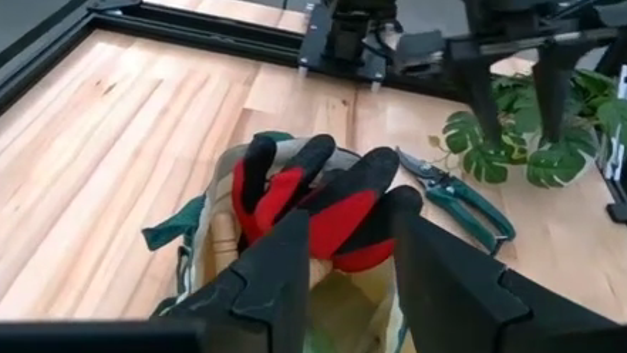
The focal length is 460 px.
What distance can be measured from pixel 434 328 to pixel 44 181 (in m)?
0.46

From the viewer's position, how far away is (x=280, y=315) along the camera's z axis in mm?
69

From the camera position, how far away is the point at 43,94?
1.753 feet

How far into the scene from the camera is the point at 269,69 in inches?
25.69

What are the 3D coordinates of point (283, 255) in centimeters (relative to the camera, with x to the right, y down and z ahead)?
(-0.5, 1.4, 8.2)

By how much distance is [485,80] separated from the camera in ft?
1.18

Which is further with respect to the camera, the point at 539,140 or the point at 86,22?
the point at 86,22

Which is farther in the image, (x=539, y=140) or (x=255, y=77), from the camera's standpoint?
(x=255, y=77)

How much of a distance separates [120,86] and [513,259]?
496 millimetres

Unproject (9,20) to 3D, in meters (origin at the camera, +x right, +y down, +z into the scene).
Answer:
(-1.484, -0.760, 2.189)

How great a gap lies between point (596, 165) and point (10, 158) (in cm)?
69.7

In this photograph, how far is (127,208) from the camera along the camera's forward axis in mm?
438

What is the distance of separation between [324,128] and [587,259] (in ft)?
1.06

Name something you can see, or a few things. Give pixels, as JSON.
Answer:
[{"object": "red gloves", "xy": [323, 202]}]

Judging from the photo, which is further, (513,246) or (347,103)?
(347,103)

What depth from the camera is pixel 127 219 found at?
429 mm

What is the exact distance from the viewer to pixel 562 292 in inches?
17.70

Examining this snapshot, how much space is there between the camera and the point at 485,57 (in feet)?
1.15
